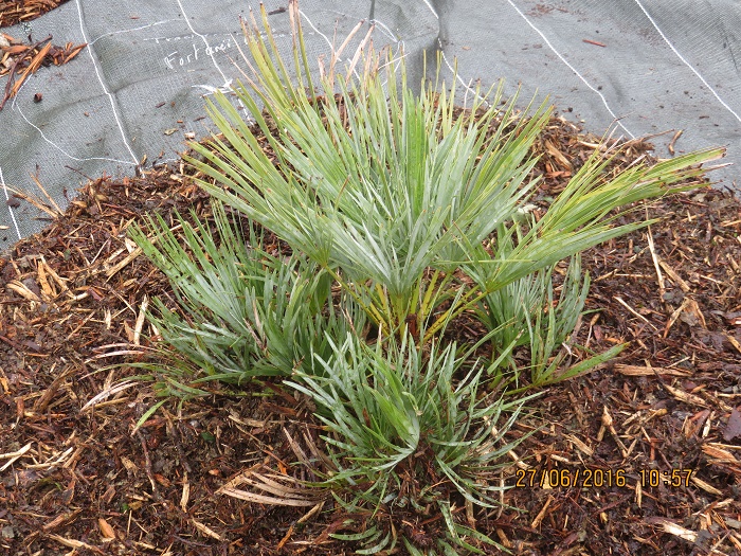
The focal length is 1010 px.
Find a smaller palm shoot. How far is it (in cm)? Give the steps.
Position in the image: (411, 430)
Edge pixels: (296, 371), (502, 487)
Size in pixels = √((502 - 296)² + (487 - 371)²) = 236 px
True size ≈ 32.6 cm
Depth = focal length · true size / size in pixels = 1010 · 32.6 / 236 = 139.5 cm
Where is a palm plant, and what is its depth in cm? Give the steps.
Position in the image: (404, 181)
Edge pixels: (197, 147), (642, 223)
Size in pixels = √((642 - 197)² + (223 - 147)²) = 451 px
True size ≈ 61.9 cm
Depth = focal length · true size / size in pixels = 1010 · 61.9 / 451 = 138.6 cm
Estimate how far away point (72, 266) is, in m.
1.85
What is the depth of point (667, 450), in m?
1.53
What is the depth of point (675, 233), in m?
1.84
